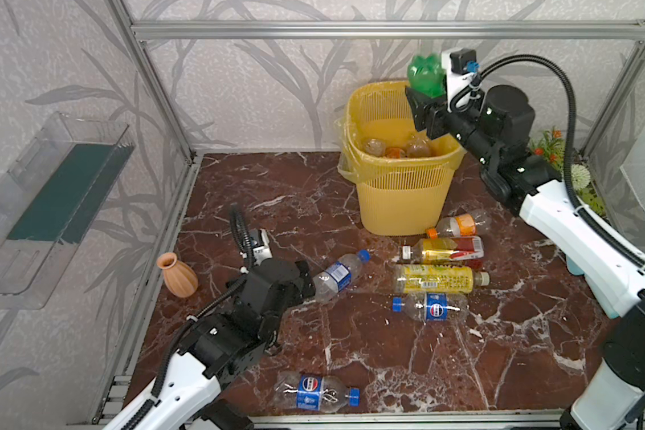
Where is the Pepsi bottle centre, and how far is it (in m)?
(427, 307), 0.867 m
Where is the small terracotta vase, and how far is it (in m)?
(180, 279), 0.887 m
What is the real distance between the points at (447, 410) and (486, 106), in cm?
58.5
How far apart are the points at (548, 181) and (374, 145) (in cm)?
51.9
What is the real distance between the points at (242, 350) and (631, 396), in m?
0.492
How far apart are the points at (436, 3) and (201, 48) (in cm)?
56.6
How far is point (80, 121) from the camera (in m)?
0.777
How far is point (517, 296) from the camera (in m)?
0.946
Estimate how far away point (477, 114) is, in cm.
64.1
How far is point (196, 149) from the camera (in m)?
1.255
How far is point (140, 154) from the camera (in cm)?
104.0
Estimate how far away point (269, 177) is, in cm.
118.1
